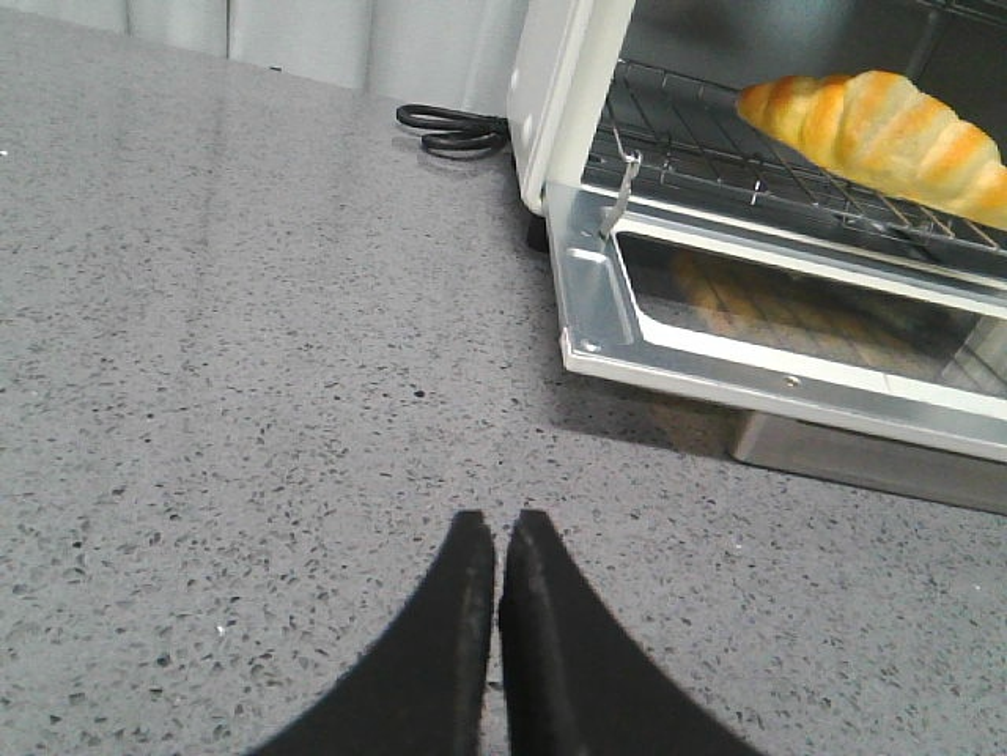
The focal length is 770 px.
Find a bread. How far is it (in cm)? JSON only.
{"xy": [869, 126], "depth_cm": 37.7}
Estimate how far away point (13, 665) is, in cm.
16.1
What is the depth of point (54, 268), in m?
0.293
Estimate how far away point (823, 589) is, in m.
0.239
